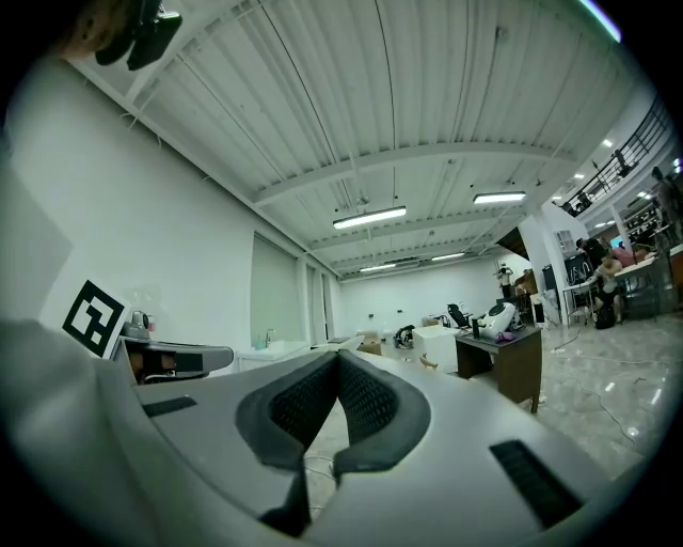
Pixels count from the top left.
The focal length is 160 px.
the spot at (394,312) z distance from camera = 489 centimeters
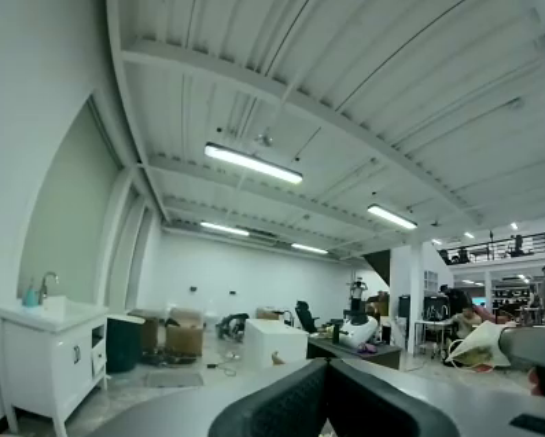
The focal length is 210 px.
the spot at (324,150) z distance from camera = 247 centimeters
